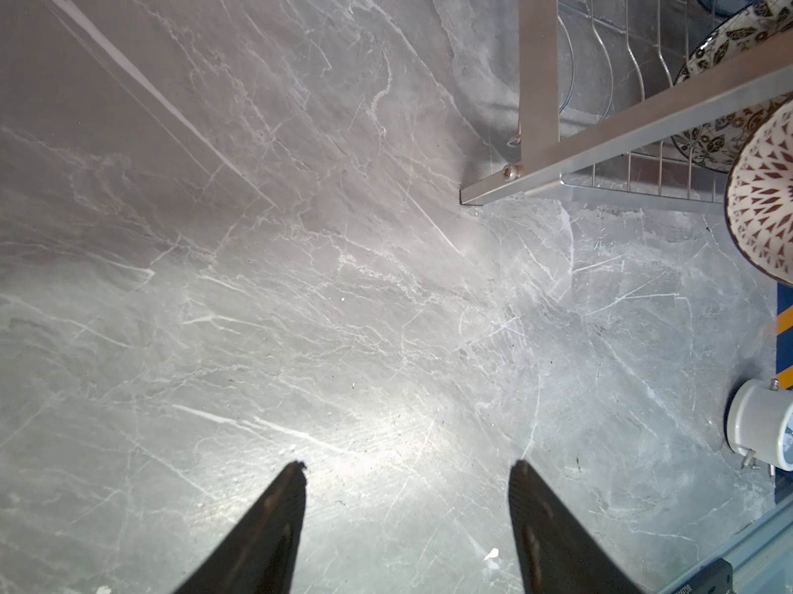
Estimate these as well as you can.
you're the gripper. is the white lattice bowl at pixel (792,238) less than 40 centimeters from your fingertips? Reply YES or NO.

YES

